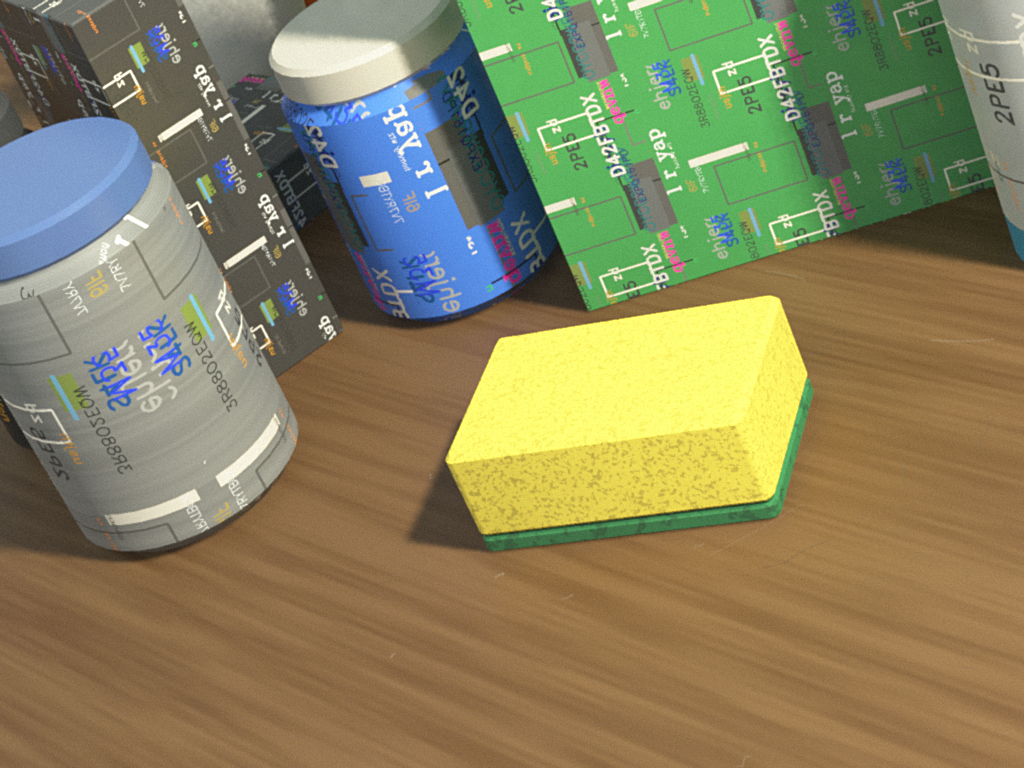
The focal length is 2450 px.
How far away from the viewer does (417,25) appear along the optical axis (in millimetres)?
832

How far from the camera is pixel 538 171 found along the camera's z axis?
0.825m

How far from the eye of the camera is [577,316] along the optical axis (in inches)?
33.74

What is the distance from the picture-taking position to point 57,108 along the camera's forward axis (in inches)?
35.11

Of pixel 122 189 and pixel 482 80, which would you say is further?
pixel 482 80

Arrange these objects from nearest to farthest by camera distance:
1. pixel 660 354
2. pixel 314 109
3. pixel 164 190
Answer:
pixel 660 354, pixel 164 190, pixel 314 109

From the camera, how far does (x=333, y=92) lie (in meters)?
0.836

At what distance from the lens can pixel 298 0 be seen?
1085 mm

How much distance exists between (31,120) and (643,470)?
0.566 meters

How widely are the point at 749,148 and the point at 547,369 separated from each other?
4.57 inches

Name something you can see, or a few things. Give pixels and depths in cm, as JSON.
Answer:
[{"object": "sponge", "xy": [634, 426], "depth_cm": 71.8}]

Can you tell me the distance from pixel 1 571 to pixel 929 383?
333 mm

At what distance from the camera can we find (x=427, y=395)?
0.851 metres

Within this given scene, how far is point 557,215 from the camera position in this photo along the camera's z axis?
834 mm

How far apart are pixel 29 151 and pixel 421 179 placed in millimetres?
134

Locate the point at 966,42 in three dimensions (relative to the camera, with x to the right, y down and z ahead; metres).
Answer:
(0.136, -0.102, 0.734)

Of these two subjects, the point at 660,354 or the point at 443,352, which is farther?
the point at 443,352

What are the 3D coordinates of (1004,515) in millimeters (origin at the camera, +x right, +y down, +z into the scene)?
(138, 37, 685)
